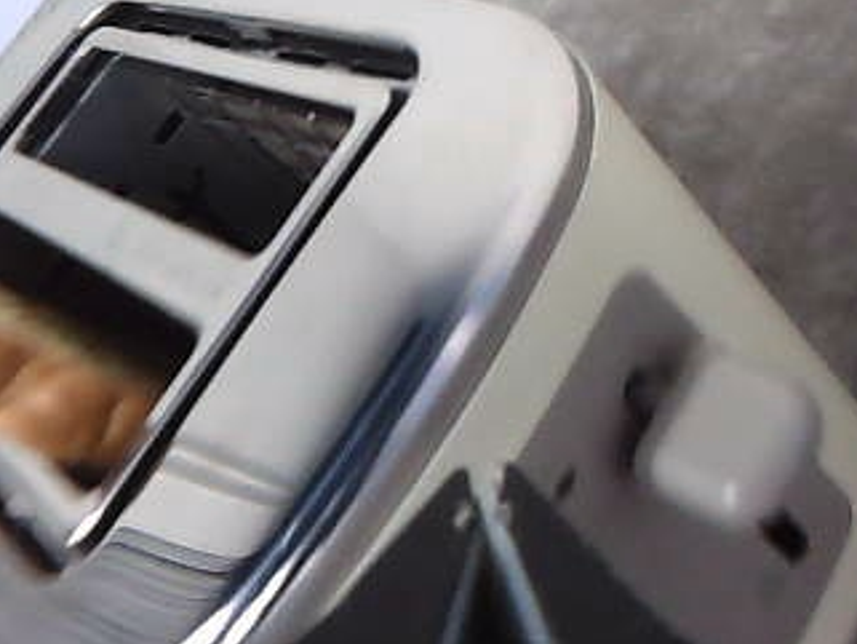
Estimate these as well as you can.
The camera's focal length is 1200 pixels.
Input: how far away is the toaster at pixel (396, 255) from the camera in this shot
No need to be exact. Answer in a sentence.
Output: Looking through the camera, the toaster at pixel (396, 255) is about 202 mm away.
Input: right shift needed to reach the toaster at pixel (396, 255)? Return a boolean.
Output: false
